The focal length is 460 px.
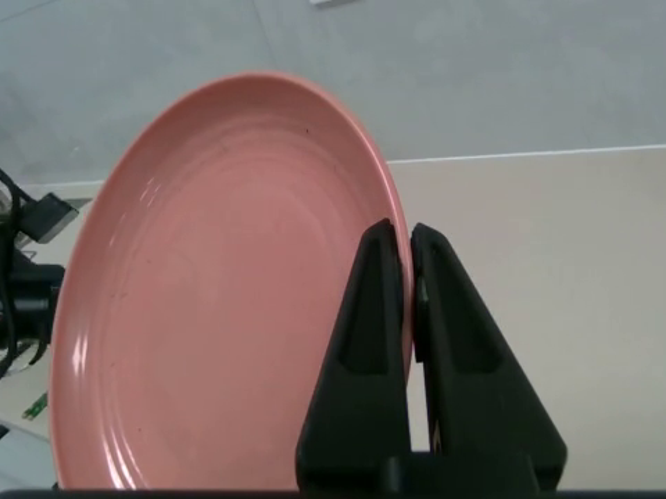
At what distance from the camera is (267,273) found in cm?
16.1

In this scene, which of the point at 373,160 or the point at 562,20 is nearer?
the point at 373,160

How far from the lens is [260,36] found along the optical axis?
751mm

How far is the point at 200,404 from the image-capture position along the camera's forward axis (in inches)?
6.56

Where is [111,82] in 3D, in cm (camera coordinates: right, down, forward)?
(-45.6, -34.6, 97.3)

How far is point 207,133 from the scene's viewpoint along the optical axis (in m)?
0.18

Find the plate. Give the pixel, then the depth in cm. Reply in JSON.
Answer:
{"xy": [208, 290], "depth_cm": 17.5}

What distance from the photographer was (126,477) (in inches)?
6.82

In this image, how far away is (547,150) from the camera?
653 millimetres

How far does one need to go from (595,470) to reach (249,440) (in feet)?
0.90

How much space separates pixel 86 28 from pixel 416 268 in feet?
3.38

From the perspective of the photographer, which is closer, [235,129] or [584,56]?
[235,129]

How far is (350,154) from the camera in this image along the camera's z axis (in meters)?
0.14

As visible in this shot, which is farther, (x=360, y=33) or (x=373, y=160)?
(x=360, y=33)

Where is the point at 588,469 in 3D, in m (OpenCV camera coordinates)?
(0.179, 0.155, 0.300)

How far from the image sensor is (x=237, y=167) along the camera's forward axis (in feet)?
0.57

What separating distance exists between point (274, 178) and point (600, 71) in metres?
0.58
